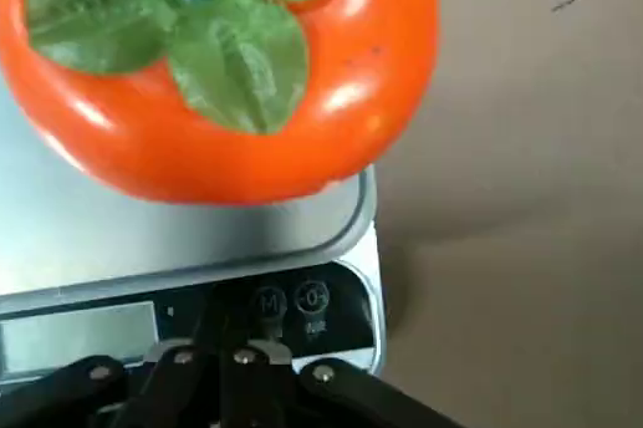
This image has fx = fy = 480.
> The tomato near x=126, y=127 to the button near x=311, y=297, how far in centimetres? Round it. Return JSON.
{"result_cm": 11}
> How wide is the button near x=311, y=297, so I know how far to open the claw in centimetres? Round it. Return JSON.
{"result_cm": 1}
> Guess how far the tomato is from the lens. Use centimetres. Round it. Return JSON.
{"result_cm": 8}
